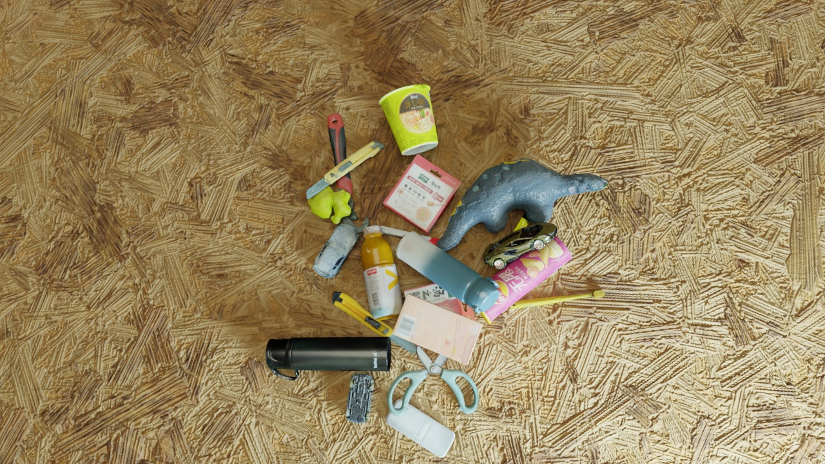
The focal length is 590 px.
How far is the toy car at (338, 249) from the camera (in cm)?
122.4
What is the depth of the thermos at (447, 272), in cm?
114.6
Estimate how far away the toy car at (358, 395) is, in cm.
116.4
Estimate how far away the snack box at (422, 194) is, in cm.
122.9
